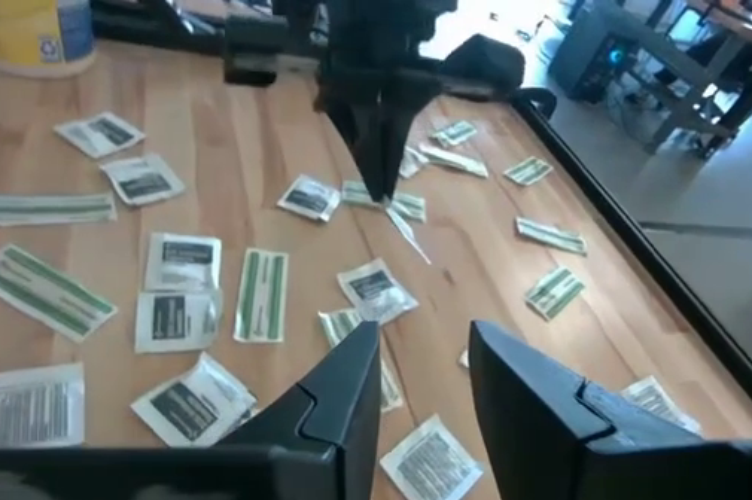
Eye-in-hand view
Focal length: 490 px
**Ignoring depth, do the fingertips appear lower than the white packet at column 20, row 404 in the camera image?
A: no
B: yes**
A

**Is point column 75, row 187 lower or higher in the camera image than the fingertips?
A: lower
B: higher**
B

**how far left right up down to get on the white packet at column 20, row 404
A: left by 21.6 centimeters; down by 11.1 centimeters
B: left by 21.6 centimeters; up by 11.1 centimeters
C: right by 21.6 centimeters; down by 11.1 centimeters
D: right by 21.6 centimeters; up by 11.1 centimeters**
A

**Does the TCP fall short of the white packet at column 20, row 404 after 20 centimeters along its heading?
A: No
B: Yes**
A

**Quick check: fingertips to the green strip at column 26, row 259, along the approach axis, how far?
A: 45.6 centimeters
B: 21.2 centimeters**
B

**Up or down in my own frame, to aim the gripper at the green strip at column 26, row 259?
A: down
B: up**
A

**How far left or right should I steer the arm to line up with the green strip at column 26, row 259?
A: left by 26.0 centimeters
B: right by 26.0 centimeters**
A

